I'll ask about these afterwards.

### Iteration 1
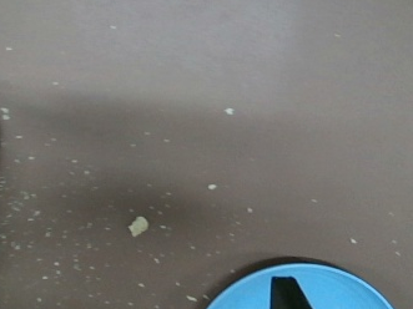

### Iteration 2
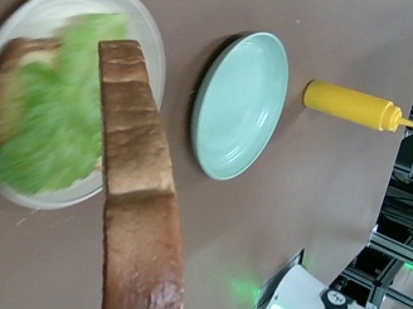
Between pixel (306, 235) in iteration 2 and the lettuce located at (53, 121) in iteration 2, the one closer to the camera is the lettuce located at (53, 121) in iteration 2.

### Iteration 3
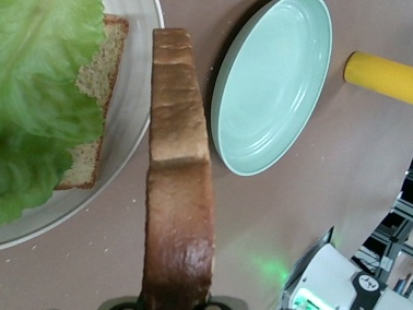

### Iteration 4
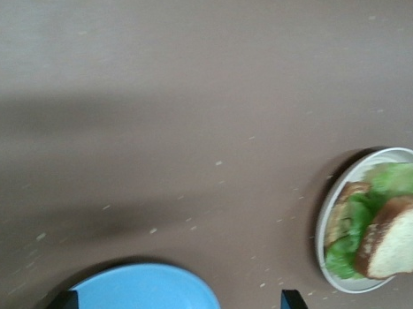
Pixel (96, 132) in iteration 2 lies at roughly 429 mm from the camera.
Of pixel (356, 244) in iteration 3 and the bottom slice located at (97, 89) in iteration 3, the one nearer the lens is the bottom slice located at (97, 89) in iteration 3.
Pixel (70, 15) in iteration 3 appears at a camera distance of 220 mm.
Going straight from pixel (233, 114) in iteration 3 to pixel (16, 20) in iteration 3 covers 257 mm.
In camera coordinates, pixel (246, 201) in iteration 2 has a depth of 807 mm.
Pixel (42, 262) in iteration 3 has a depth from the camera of 326 mm.
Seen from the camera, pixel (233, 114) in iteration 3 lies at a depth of 427 mm.
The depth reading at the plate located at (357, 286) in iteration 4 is 451 mm.
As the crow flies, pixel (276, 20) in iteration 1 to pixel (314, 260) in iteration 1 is 218 mm.
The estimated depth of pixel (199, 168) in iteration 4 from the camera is 340 mm.
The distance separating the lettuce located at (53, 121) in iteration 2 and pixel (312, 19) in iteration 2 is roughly 512 mm.
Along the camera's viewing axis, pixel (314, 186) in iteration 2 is 1054 mm out.
